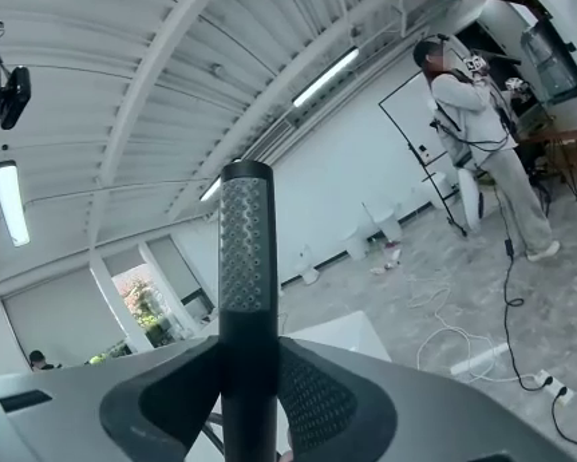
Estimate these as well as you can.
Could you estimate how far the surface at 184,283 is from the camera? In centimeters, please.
372 cm.
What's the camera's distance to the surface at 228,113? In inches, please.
97 in.
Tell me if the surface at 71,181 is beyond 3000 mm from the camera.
Nope.
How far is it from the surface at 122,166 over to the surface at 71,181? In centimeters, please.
64 cm.
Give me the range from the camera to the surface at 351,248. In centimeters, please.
350 cm.
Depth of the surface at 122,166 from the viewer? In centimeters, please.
189 cm.
